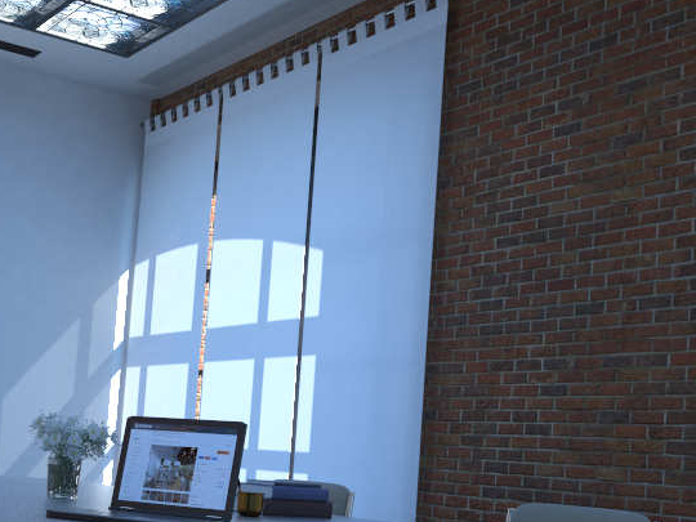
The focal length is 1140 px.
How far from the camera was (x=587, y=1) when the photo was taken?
236 inches

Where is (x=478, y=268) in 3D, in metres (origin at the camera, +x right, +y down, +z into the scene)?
(0.71, 0.05, 6.29)

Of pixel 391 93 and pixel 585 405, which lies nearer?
pixel 585 405

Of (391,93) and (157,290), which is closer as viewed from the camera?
(391,93)

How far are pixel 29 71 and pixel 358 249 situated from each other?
147 inches

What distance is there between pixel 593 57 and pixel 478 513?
238cm

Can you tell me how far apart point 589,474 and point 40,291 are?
5.20m

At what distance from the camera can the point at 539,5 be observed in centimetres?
626

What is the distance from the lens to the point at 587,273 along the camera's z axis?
5.67 metres

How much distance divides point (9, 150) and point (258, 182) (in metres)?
2.29

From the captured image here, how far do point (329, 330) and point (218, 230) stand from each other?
66.7 inches

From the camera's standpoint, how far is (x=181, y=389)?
8563 mm

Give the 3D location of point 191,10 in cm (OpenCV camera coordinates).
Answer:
(-108, -170, 795)

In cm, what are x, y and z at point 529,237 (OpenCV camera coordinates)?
(93, -11, 603)

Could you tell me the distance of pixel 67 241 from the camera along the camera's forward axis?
928 cm

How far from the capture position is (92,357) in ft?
30.5

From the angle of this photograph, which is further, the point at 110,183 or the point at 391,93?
the point at 110,183

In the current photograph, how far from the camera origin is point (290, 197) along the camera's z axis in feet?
25.5

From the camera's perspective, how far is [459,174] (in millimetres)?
6544

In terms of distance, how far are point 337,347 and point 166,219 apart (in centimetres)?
266

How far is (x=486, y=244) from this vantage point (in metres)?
6.27

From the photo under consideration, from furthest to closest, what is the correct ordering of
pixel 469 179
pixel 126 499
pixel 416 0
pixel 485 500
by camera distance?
1. pixel 416 0
2. pixel 469 179
3. pixel 485 500
4. pixel 126 499

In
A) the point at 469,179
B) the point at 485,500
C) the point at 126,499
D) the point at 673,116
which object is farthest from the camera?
the point at 469,179
